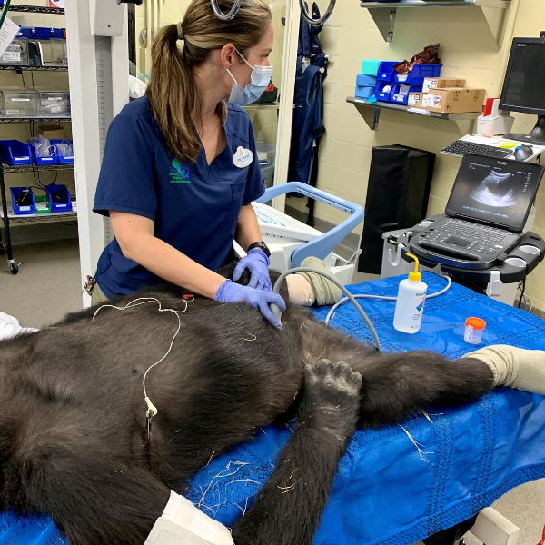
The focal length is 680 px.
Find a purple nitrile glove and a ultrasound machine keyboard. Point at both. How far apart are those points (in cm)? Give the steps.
Purple nitrile glove: at (251, 299), depth ≈ 154.2 cm
Ultrasound machine keyboard: at (470, 236), depth ≈ 234.7 cm
Difference across the image ≈ 78.0 cm
Depth difference = 234.7 - 154.2 = 80.5 cm
Total distance = √(difference across the image² + depth difference²) = √(78.0² + 80.5²) = 112.1 cm
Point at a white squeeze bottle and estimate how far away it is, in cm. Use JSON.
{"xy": [410, 301], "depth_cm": 172.4}
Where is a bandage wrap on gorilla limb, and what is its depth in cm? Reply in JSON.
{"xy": [534, 371], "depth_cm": 151.1}
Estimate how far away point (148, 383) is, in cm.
132.9
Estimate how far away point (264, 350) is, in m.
1.46
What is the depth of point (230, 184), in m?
1.79
